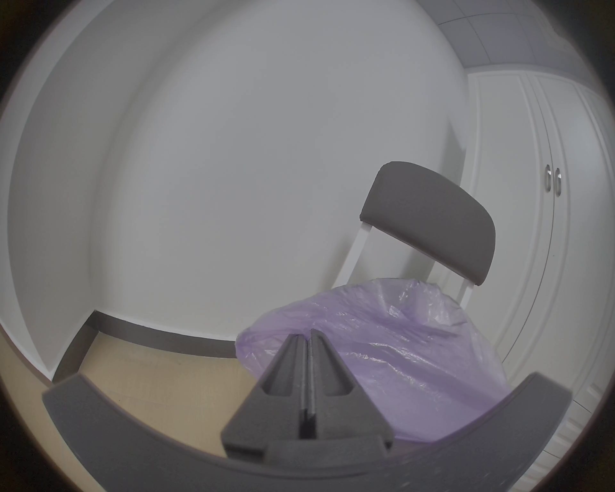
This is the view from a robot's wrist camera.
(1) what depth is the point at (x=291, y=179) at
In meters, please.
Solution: Maybe 0.44 m.
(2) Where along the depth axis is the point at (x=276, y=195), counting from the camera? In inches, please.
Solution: 17 in from the camera.
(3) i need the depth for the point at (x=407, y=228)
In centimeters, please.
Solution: Approximately 33 cm.
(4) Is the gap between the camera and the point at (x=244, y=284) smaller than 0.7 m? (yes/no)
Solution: yes
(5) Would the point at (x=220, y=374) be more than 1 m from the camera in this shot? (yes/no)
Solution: no
